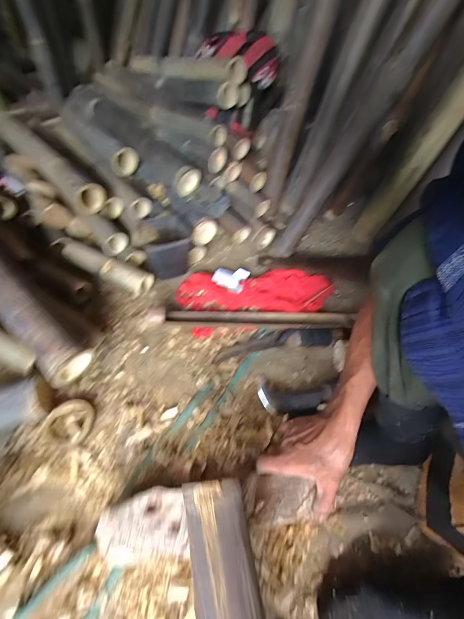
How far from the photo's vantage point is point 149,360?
61.8 cm

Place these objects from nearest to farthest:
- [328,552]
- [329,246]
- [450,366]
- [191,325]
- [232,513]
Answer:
1. [450,366]
2. [232,513]
3. [328,552]
4. [191,325]
5. [329,246]

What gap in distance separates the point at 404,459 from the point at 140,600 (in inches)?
17.49

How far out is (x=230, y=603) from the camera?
1.003 feet

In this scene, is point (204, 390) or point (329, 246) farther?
point (329, 246)

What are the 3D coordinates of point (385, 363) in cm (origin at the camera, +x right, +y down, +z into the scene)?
(17.3, 6.1, 32.8)

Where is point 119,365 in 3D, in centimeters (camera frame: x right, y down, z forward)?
(-23.5, 11.6, 60.6)

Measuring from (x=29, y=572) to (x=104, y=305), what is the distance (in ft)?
1.558

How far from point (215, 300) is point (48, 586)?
550mm

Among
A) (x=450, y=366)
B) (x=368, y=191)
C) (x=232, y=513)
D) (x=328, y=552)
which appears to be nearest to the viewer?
(x=450, y=366)

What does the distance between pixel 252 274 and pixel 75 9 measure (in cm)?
154.6

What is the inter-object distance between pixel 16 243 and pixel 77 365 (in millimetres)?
349

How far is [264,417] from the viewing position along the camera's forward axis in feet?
1.823

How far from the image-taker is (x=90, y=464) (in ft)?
1.609

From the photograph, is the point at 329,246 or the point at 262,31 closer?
the point at 329,246

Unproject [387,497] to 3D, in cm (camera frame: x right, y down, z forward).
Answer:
(26.0, 31.5, 48.7)

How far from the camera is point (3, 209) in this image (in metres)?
0.675

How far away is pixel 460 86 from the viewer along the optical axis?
23.60 inches

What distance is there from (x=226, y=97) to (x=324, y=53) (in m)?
0.262

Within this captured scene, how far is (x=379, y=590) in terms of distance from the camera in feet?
1.264

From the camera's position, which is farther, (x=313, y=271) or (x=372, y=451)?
(x=313, y=271)

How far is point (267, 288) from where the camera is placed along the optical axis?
74.2 centimetres

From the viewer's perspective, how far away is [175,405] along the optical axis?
56.6 cm
